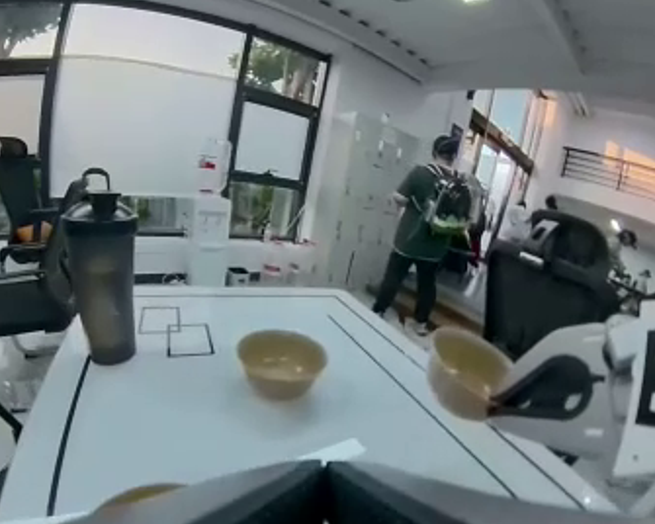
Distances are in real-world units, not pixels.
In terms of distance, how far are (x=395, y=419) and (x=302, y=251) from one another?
2827 mm

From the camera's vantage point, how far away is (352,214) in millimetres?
3031

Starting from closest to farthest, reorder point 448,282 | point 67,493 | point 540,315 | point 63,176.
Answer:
point 67,493, point 540,315, point 63,176, point 448,282

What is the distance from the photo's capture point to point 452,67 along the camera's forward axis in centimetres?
314.6

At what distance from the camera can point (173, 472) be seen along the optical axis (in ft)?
0.661

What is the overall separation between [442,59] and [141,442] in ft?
13.647

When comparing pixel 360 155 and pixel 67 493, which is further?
pixel 360 155

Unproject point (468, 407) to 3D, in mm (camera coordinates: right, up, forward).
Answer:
(125, -124, 224)

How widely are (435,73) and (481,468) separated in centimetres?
418.8

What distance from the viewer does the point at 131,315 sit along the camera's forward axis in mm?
336

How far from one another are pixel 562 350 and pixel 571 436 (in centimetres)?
6.3

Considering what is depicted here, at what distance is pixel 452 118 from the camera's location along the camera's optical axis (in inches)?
154.71

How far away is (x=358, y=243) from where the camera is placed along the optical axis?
3.175 m

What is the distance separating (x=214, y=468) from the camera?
218 mm

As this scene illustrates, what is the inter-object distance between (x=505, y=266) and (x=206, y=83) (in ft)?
9.636

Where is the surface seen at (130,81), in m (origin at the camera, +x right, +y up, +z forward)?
(-1.709, 1.673, 2.184)

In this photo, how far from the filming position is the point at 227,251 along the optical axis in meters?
2.498

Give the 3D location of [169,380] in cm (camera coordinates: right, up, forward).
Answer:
(-20.0, -14.4, 32.1)

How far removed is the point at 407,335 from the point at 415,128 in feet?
8.775

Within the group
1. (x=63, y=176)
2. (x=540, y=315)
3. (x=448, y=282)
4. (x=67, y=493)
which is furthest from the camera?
(x=448, y=282)

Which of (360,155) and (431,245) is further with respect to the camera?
(360,155)

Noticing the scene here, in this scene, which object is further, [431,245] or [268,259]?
[268,259]

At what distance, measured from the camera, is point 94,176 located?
2246 mm
